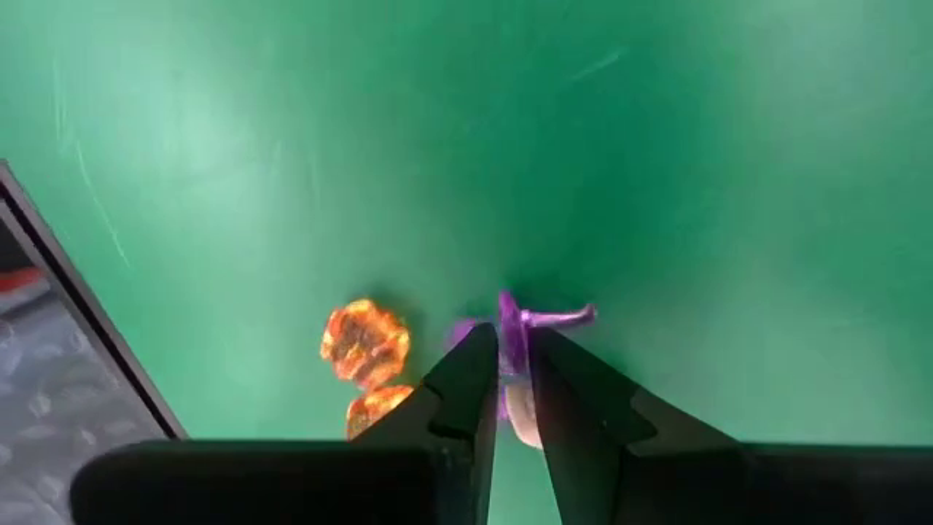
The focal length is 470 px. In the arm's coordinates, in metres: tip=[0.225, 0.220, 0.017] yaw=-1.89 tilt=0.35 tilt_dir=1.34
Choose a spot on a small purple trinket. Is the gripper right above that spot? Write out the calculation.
Small purple trinket: at (513, 324)
Where the gripper would land: (518, 345)
Offset right in the picture ≈ 0.000 m
Offset up in the picture ≈ 0.009 m
Picture right, in the arm's axes = (cos(yaw), sin(yaw)) = (cos(-1.89), sin(-1.89)) = (-0.314, -0.949)
Picture up, in the arm's axes = (-sin(yaw), cos(yaw)) = (0.949, -0.314)
Move = offset right · picture right + offset up · picture up = 0.000 · (-0.314, -0.949) + 0.009 · (0.949, -0.314) = (0.009, -0.003) m
Goal = tip + move = (0.225, 0.220) + (0.009, -0.003) = (0.234, 0.217) m
Length of the move = √(0.009² + (-0.003)²) = 0.009 m
Lined up (within 0.02 m)? 0.009 < 0.02, so yes
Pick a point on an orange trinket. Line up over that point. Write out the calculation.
Orange trinket: at (362, 340)
Where the gripper would land: (518, 345)
Offset right in the picture ≈ -0.035 m
Offset up in the picture ≈ 0.000 m
Picture right, in the arm's axes = (cos(yaw), sin(yaw)) = (cos(-1.89), sin(-1.89)) = (-0.314, -0.949)
Picture up, in the arm's axes = (-sin(yaw), cos(yaw)) = (0.949, -0.314)
Move = offset right · picture right + offset up · picture up = -0.035 · (-0.314, -0.949) + 0.000 · (0.949, -0.314) = (0.011, 0.033) m
Goal = tip + move = (0.225, 0.220) + (0.011, 0.033) = (0.236, 0.253) m
Length of the move = √(0.011² + 0.033²) = 0.035 m
Lined up already (within 0.02 m)? 0.035 ≥ 0.02, so no
